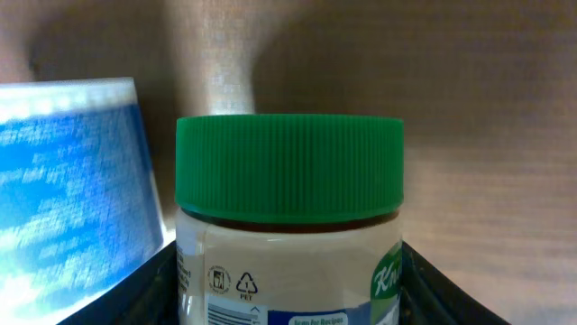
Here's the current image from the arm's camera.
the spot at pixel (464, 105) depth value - 121 mm
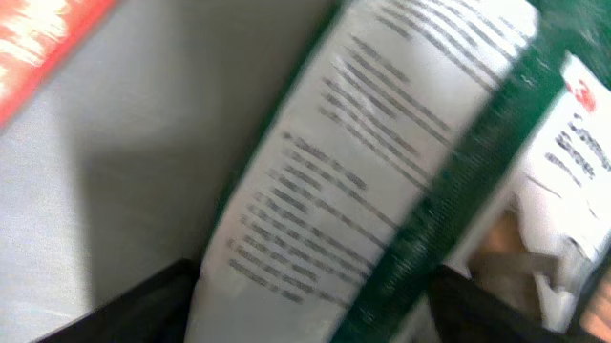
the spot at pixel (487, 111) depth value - 82 mm
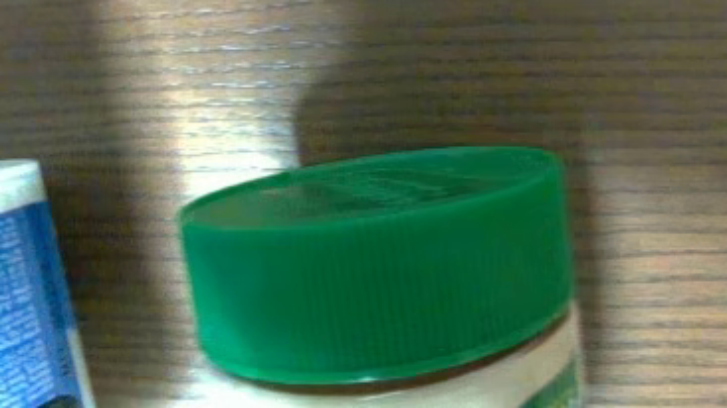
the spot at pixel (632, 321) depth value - 143 mm
